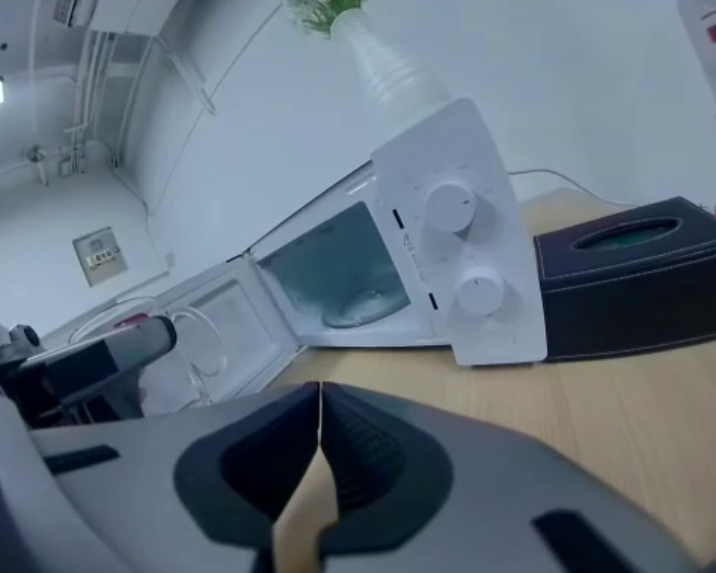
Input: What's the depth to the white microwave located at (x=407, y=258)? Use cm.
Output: 25.8 centimetres
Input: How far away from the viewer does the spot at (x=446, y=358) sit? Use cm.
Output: 29.5 centimetres
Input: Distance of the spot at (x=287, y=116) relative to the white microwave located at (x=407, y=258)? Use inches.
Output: 44.7 inches
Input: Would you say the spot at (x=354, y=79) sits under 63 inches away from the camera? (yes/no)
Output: yes
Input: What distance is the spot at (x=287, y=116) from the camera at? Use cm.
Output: 93.4 centimetres
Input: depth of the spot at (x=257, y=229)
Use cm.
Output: 135.4 centimetres
